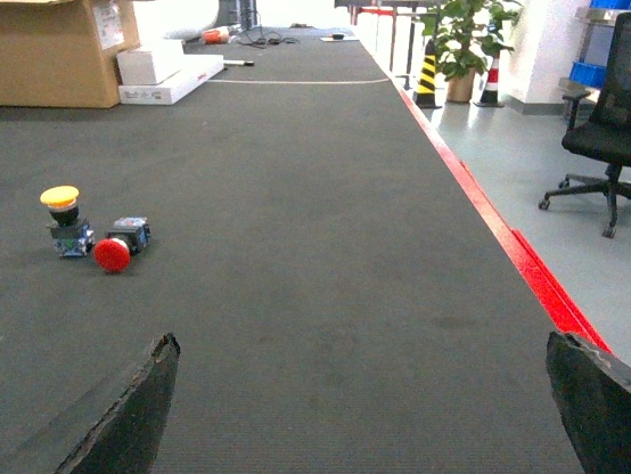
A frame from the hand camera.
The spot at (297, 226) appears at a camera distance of 630 millimeters.
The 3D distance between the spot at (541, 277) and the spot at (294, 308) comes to 293 millimeters.
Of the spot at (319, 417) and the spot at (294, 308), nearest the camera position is the spot at (319, 417).
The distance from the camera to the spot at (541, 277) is 530 millimeters.
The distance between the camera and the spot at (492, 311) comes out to 468 millimeters.
